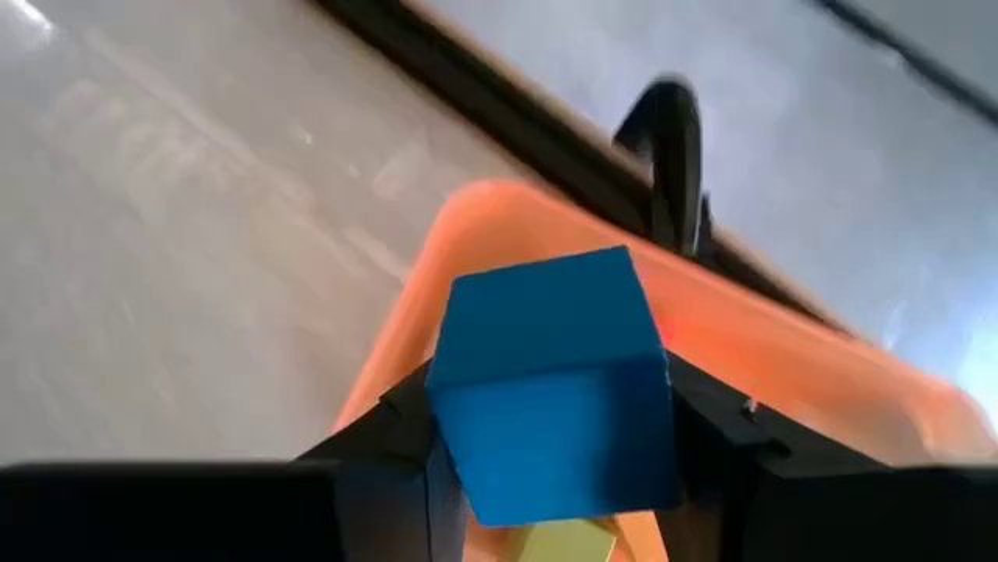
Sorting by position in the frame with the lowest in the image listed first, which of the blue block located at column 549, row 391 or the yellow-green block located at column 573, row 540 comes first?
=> the yellow-green block
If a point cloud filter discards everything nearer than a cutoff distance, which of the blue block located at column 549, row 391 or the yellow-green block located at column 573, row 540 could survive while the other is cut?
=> the yellow-green block
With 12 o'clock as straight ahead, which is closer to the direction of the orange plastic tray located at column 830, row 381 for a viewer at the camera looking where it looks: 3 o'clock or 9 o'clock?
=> 3 o'clock
